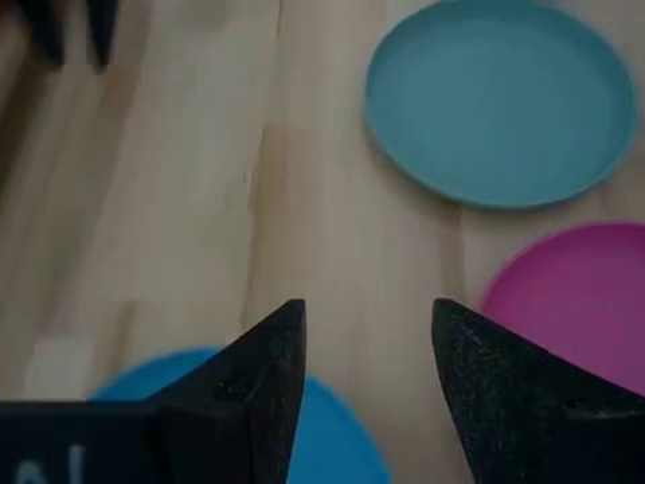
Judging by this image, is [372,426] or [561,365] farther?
[372,426]

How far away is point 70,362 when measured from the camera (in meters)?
0.274

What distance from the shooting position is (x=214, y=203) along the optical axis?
1.021ft

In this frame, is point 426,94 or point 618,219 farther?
point 426,94

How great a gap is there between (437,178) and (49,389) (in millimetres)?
282

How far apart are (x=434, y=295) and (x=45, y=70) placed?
0.370 m

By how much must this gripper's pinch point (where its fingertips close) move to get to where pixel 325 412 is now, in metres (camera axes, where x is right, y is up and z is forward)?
(-0.012, -0.073, 0.129)

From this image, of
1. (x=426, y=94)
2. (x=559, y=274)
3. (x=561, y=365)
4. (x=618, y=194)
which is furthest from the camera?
(x=426, y=94)

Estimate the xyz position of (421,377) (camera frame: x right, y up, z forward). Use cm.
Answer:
(5.9, -8.0, 25.4)

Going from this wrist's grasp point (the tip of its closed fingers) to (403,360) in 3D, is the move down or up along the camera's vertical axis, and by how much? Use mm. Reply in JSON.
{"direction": "down", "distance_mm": 51}

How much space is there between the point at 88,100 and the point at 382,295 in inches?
11.26

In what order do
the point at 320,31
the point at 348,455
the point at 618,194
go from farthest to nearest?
the point at 320,31 > the point at 618,194 > the point at 348,455

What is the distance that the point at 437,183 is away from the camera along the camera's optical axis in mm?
297

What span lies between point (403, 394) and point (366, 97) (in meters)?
0.203

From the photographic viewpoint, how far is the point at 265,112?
34.0 centimetres

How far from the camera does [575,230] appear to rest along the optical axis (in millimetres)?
260

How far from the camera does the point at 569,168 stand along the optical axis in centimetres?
29.6

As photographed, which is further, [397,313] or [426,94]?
[426,94]

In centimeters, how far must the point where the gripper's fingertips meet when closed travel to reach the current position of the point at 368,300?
16.7

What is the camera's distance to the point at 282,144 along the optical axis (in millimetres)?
327

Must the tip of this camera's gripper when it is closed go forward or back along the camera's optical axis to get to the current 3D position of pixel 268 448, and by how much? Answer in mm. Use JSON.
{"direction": "back", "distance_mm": 39}

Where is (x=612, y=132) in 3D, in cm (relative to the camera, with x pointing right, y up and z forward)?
(20.5, 7.8, 29.9)

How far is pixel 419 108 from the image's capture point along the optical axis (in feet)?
1.074

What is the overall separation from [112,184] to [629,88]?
383 millimetres

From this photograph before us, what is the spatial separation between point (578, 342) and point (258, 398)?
0.821 ft

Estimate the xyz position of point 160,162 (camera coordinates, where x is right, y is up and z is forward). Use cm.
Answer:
(-12.1, 6.0, 32.9)

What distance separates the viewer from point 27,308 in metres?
0.290
